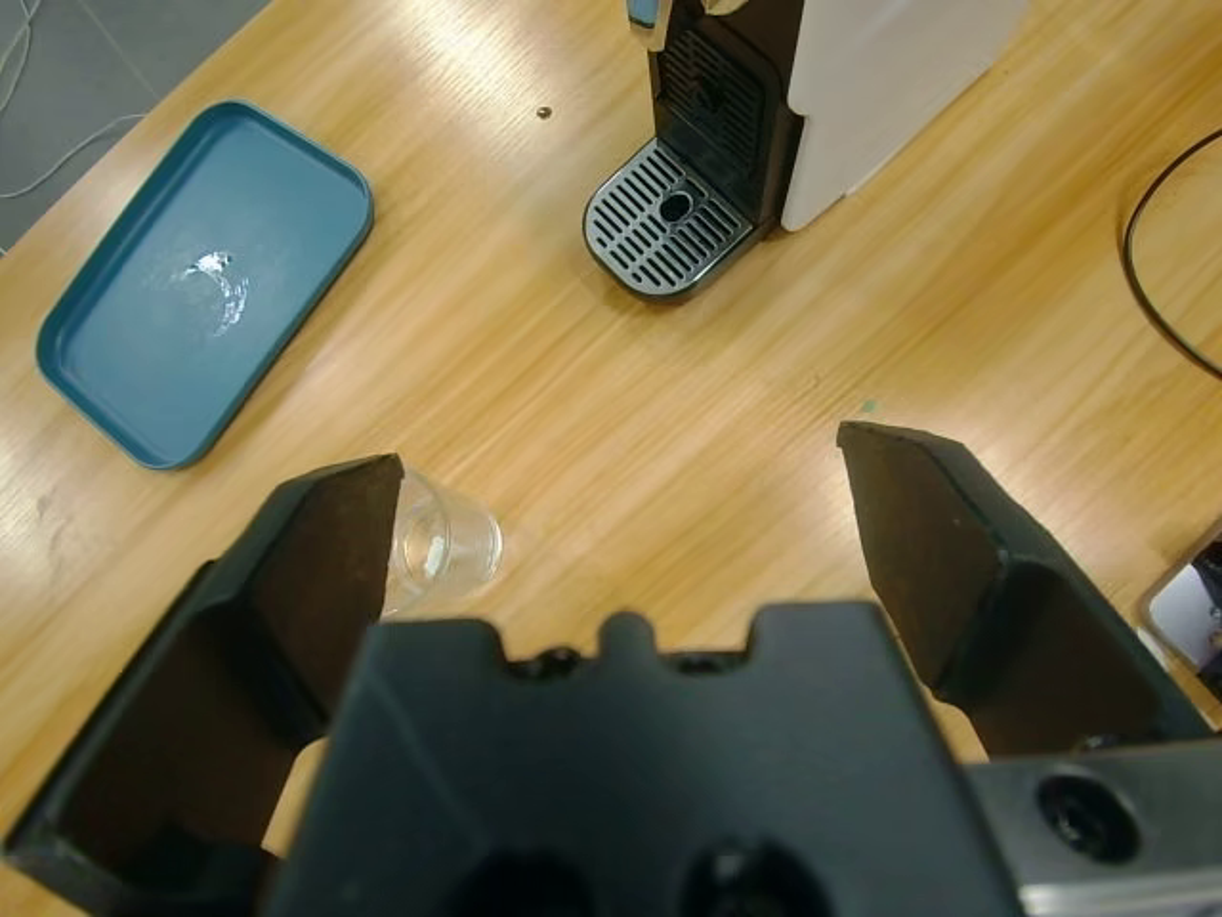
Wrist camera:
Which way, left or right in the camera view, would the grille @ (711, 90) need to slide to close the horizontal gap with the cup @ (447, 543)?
Left.

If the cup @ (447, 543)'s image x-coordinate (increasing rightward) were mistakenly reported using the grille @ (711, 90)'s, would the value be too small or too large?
Too large.

